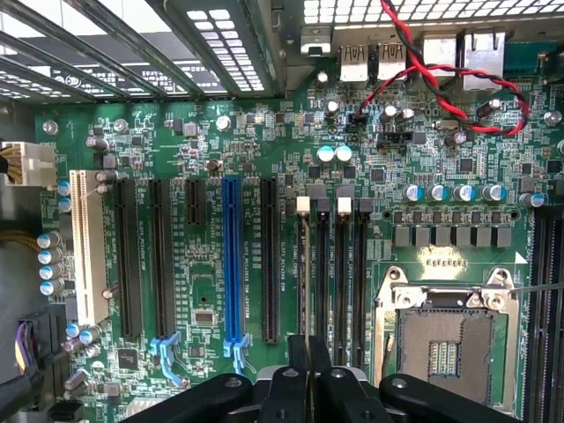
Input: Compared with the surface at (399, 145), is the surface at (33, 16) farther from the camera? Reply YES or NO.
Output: NO
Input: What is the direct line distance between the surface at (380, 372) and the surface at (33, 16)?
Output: 0.215 metres or so.
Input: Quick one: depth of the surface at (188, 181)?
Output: I'd say 0.190 metres.
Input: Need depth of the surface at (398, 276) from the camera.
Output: Depth: 0.189 metres.
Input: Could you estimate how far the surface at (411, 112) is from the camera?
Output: That's 0.169 metres.
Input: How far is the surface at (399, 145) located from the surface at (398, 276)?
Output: They're about 0.070 metres apart.
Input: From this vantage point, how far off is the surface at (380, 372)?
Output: Roughly 0.194 metres from the viewpoint.
